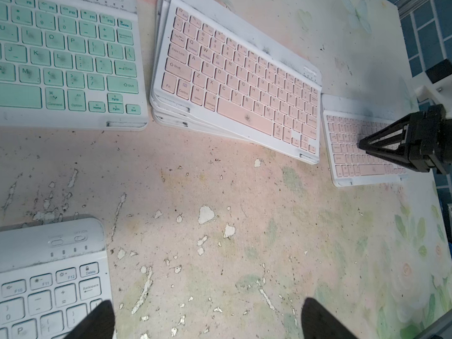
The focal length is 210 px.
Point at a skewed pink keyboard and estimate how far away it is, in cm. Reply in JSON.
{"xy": [217, 75], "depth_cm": 24.6}
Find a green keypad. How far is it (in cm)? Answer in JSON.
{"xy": [55, 99], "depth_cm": 18.7}
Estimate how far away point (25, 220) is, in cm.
17.0
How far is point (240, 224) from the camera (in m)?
0.253
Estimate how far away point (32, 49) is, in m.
0.184
